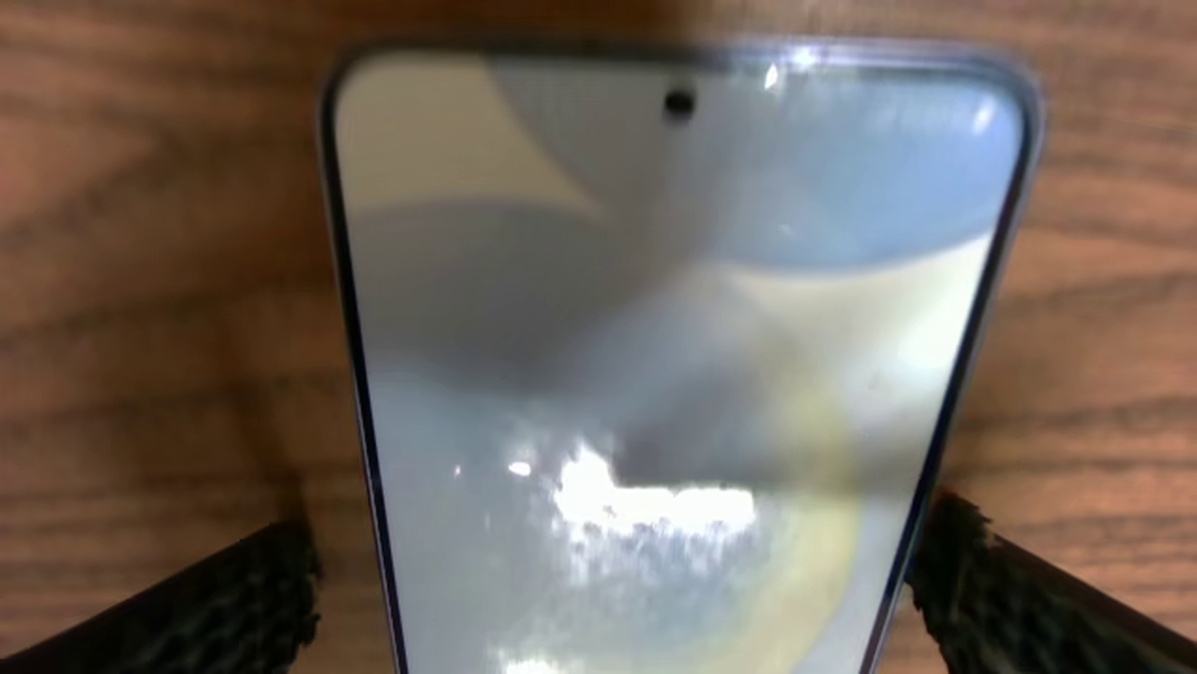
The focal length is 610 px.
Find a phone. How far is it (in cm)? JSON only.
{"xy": [670, 242], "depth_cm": 7.0}
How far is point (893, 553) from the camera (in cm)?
9.2
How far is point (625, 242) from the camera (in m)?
0.070
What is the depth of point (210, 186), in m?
0.072
